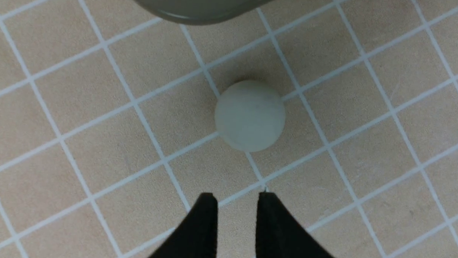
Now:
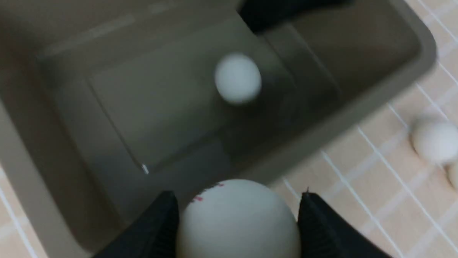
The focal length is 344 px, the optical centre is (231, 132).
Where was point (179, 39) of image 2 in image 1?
out of view
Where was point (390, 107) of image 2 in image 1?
out of view
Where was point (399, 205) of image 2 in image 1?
out of view
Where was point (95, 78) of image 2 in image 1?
out of view
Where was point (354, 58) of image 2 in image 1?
out of view
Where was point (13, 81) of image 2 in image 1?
out of view
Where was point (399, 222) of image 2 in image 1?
out of view
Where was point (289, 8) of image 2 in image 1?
moved
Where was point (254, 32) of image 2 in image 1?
moved
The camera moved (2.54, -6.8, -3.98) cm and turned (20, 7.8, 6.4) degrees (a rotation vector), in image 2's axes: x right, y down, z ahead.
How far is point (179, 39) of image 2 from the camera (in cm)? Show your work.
Match in image 1: out of view, so can't triangulate
Depth by eye ≈ 34.3 cm
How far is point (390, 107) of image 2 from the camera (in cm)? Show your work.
Match in image 1: out of view, so can't triangulate
Depth by eye ≈ 36.6 cm
